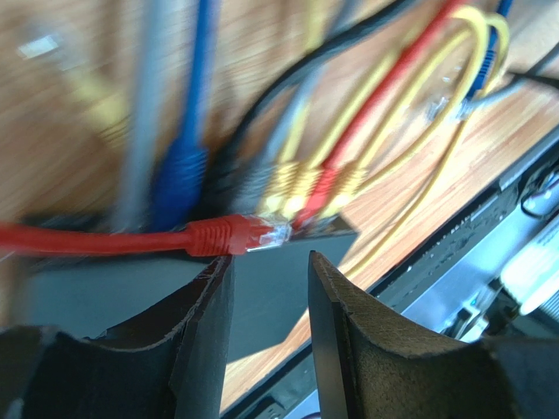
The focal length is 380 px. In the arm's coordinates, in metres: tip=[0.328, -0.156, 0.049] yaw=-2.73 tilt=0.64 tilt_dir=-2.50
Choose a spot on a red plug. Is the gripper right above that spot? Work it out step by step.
Red plug: at (231, 234)
Going straight down, the gripper lands at: (259, 249)
Gap right in the image ≈ -0.012 m
Gap up in the image ≈ 0.015 m
Image right, in the arm's axes = (cos(yaw), sin(yaw)) = (cos(-2.73), sin(-2.73)) = (-0.916, -0.400)
Image up, in the arm's axes = (-sin(yaw), cos(yaw)) = (0.400, -0.916)
Move = gap right * image right + gap up * image up = -0.012 * (-0.916, -0.400) + 0.015 * (0.400, -0.916) = (0.017, -0.009) m
New position = tip + move = (0.328, -0.156) + (0.017, -0.009) = (0.345, -0.165) m
Length of the move = sqrt(0.017^2 + (-0.009)^2) = 0.019 m
Lined up (within 0.02 m)? 0.019 < 0.02, so yes
